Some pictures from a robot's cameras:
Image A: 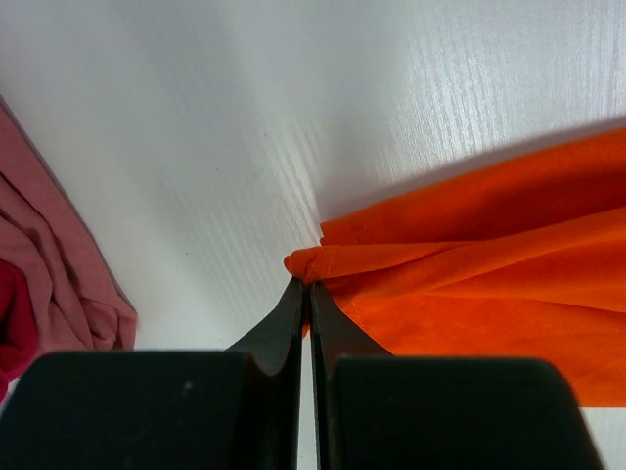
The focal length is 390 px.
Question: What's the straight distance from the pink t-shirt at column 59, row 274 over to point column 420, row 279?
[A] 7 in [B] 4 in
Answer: A

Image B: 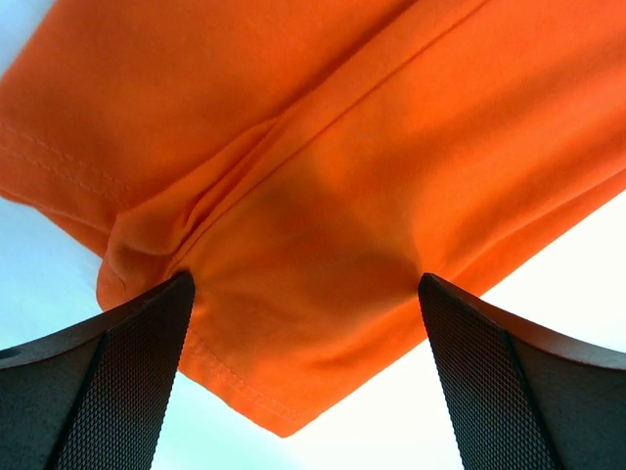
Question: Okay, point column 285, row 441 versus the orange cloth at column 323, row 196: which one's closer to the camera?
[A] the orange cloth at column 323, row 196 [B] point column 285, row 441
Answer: A

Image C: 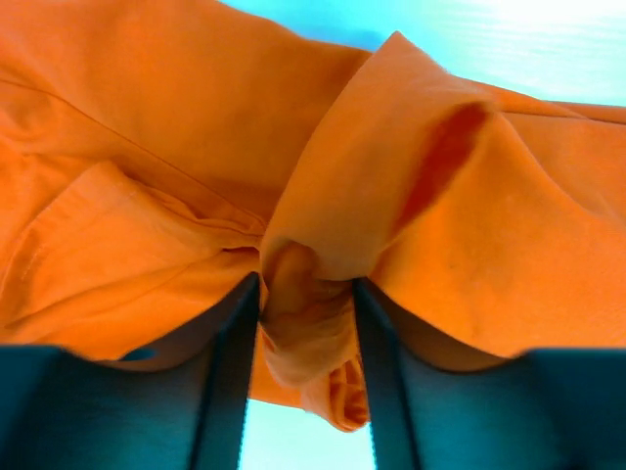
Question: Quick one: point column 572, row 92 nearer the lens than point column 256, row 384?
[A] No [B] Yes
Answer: B

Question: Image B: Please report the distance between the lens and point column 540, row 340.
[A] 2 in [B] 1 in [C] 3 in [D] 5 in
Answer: C

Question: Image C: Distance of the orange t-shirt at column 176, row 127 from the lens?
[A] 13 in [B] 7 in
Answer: B

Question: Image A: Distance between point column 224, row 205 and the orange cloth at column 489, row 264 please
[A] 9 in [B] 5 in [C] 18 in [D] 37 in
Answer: B

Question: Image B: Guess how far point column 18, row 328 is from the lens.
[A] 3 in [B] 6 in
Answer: B

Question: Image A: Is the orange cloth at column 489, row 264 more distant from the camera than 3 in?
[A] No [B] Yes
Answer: B

